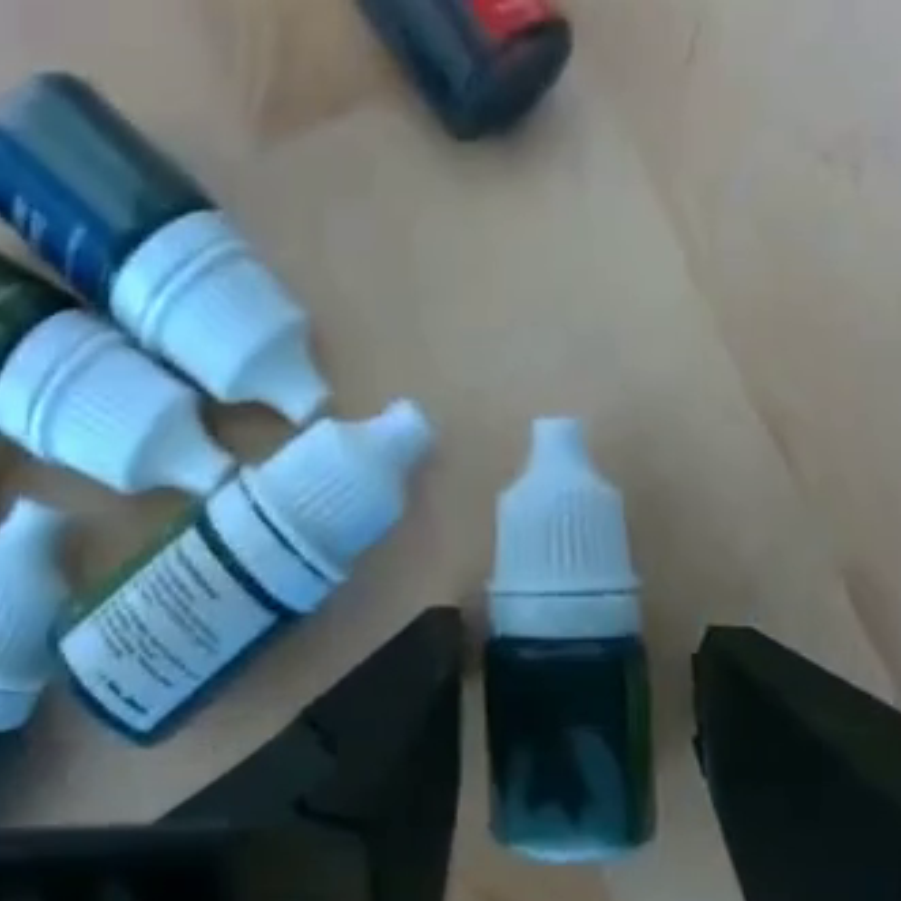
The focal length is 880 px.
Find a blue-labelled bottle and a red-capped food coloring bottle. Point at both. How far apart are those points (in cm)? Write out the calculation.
Blue-labelled bottle: at (104, 205), depth ≈ 9.9 cm
Red-capped food coloring bottle: at (480, 50), depth ≈ 10.1 cm
Offset in the image plane ≈ 4.6 cm
Depth offset = 10.1 − 9.9 = 0.2 cm
Distance = √(offset in the image plane² + depth offset²) = √(4.6² + 0.2²) = 4.6 cm
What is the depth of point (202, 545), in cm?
9.8
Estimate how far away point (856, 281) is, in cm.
11.6
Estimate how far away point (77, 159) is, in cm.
9.9
